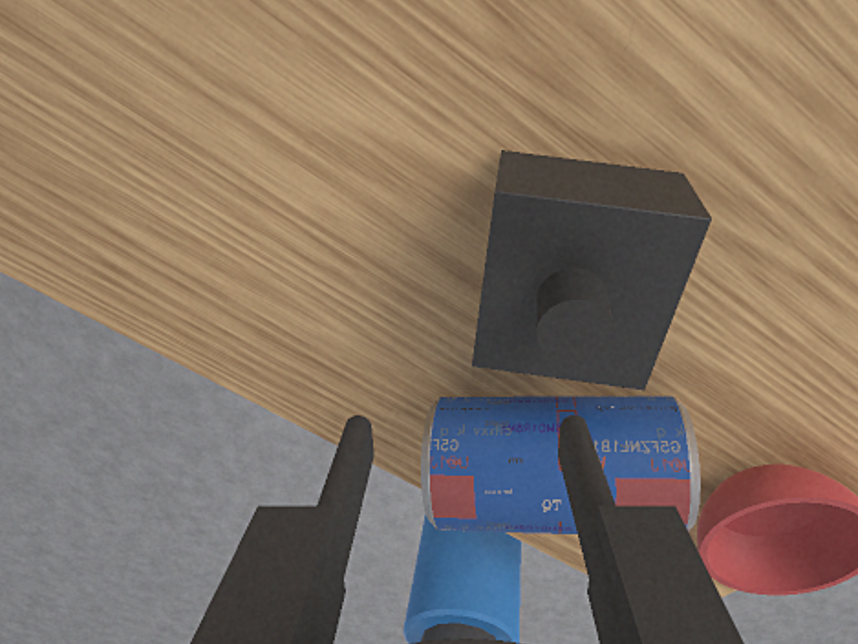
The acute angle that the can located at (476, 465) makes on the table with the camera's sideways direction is 8°.
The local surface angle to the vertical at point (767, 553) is 28°.
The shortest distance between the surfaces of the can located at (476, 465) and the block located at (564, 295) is 0.9 inches.
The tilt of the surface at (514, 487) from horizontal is 29°.
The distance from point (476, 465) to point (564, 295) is 3.9 inches.
